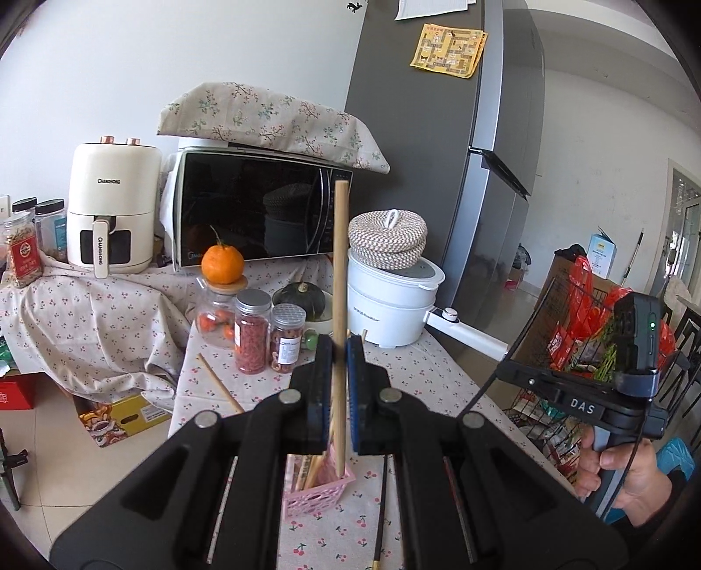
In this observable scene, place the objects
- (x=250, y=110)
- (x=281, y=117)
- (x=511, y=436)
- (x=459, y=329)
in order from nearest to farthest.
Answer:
(x=511, y=436), (x=250, y=110), (x=281, y=117), (x=459, y=329)

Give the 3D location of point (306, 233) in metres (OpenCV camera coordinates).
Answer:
(-0.086, -0.112, 0.699)

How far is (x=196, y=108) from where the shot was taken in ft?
1.178

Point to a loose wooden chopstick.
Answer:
(221, 387)

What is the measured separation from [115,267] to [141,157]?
240 mm

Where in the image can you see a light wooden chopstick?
(340, 272)

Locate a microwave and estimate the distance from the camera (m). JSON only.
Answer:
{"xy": [259, 211], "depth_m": 0.580}

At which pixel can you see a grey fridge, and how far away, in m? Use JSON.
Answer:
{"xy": [460, 154], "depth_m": 0.632}

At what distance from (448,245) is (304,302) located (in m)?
0.435

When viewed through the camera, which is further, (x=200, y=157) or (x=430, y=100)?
(x=430, y=100)

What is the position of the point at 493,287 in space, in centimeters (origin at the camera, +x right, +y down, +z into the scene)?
(68.9, 5.2, 105.9)

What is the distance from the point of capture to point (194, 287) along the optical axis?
0.560m

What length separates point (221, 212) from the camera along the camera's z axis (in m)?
0.518

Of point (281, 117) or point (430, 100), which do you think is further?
point (430, 100)

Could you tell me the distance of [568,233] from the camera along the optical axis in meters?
1.988

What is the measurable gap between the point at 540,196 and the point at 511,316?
1.499 meters

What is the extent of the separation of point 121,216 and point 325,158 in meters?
0.492

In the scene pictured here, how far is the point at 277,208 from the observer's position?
2.001 feet

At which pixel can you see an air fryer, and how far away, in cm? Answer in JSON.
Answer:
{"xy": [112, 211], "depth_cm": 39.2}

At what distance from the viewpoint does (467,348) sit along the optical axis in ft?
3.830

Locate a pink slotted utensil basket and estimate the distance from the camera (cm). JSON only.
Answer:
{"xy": [318, 493], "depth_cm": 20.2}

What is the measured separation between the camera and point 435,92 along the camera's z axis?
0.640m

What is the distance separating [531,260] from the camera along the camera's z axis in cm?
234.1
